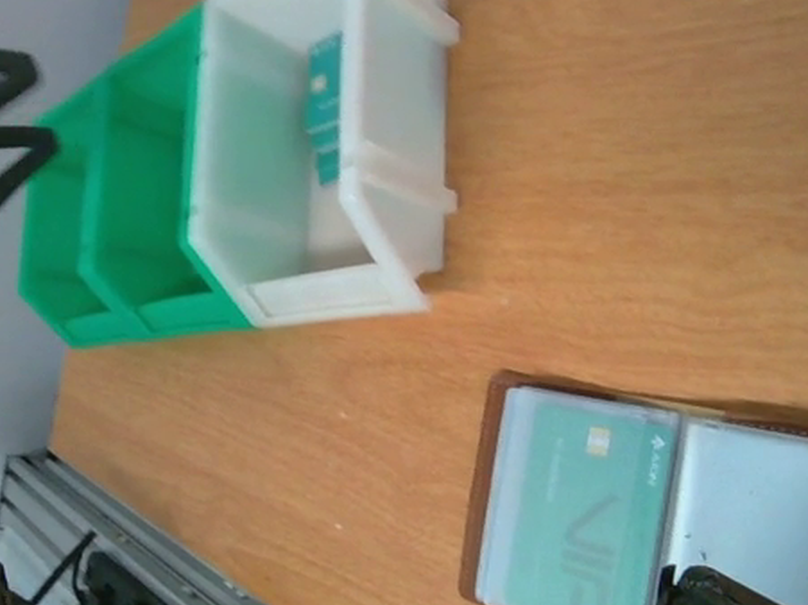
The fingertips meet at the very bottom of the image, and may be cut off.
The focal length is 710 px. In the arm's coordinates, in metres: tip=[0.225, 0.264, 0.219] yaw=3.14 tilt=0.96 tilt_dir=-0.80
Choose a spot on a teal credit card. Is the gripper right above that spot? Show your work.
Teal credit card: pixel (581, 471)
Going straight down, the gripper lands at: (752, 532)
Offset right in the image: about -0.061 m
Offset up in the image: about 0.020 m
Image right, in the arm's axes = (cos(yaw), sin(yaw)) = (cos(3.14), sin(3.14)) = (-1.000, 0.002)
Image up, in the arm's axes = (-sin(yaw), cos(yaw)) = (-0.002, -1.000)
Move = offset right * image right + offset up * image up = -0.061 * (-1.000, 0.002) + 0.020 * (-0.002, -1.000) = (0.061, -0.020) m
Target = tip + move = (0.225, 0.264) + (0.061, -0.020) = (0.286, 0.244) m
Length of the move = sqrt(0.061^2 + (-0.020)^2) = 0.064 m
Lined up (within 0.02 m)? 0.064 >= 0.02, so no
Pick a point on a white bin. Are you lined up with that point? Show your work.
White bin: pixel (303, 251)
Going straight down, the gripper lands at: (752, 532)
Offset right in the image: about -0.226 m
Offset up in the image: about 0.152 m
Image right, in the arm's axes = (cos(yaw), sin(yaw)) = (cos(3.14), sin(3.14)) = (-1.000, 0.002)
Image up, in the arm's axes = (-sin(yaw), cos(yaw)) = (-0.002, -1.000)
Move = offset right * image right + offset up * image up = -0.226 * (-1.000, 0.002) + 0.152 * (-0.002, -1.000) = (0.226, -0.152) m
Target = tip + move = (0.225, 0.264) + (0.226, -0.152) = (0.451, 0.112) m
Length of the move = sqrt(0.226^2 + (-0.152)^2) = 0.272 m
Lined up (within 0.02 m)? 0.272 >= 0.02, so no
